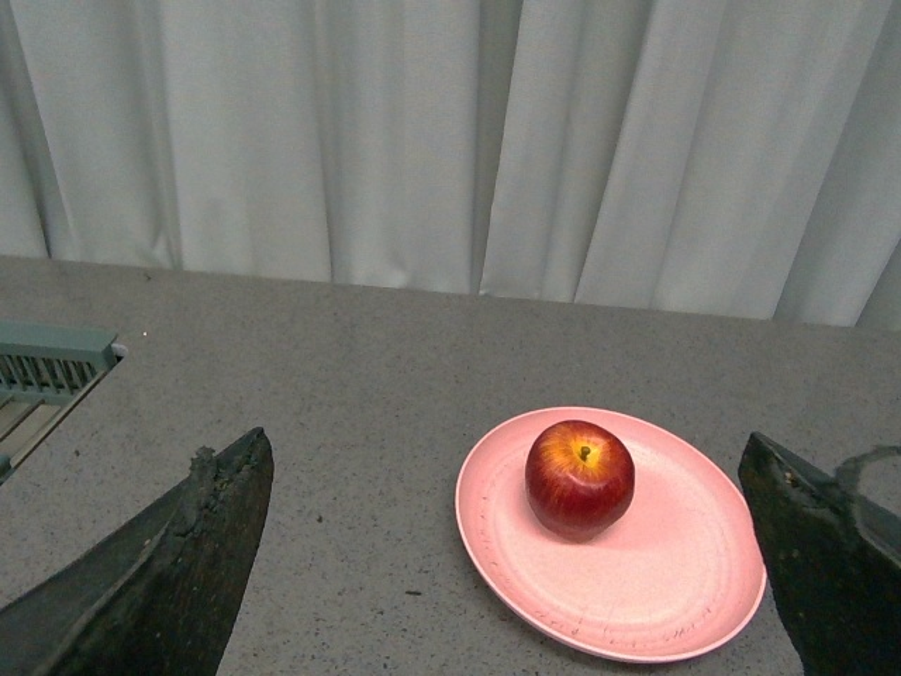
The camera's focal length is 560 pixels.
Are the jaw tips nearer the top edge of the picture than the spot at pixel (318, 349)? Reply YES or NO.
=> NO
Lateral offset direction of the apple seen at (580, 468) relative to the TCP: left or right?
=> right
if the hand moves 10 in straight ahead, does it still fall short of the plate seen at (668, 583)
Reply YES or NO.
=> NO
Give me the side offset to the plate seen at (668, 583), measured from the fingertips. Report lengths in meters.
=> 0.145 m to the right
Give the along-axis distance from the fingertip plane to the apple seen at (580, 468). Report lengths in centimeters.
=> 21.9 cm
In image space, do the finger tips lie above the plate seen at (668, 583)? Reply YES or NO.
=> YES
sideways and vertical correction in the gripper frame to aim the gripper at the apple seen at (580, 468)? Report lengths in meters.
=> 0.082 m to the right / 0.203 m down
